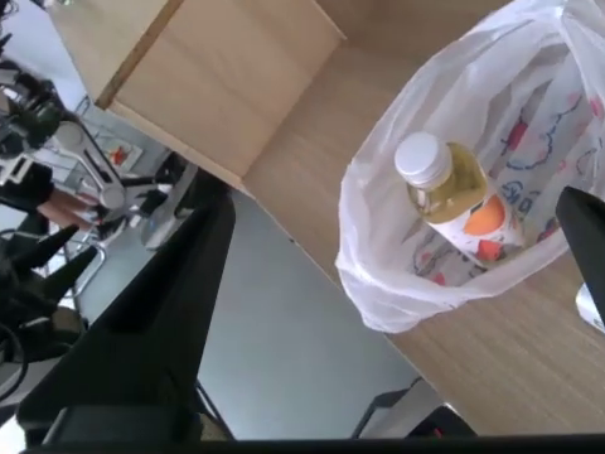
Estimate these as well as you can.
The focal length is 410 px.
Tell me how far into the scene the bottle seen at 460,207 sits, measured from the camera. 32.2 centimetres.
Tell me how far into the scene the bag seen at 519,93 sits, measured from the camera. 47.3 centimetres.
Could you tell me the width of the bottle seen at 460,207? 5.8 centimetres.
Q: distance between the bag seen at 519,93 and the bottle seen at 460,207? 22.9 centimetres.
